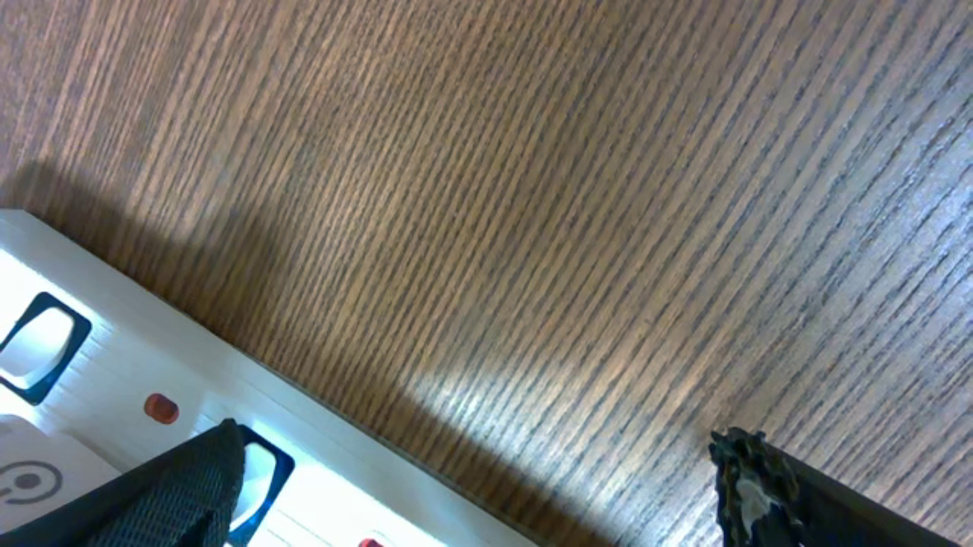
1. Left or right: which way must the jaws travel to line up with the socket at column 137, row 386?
Should be left.
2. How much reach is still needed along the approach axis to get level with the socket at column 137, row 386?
0.5 in.
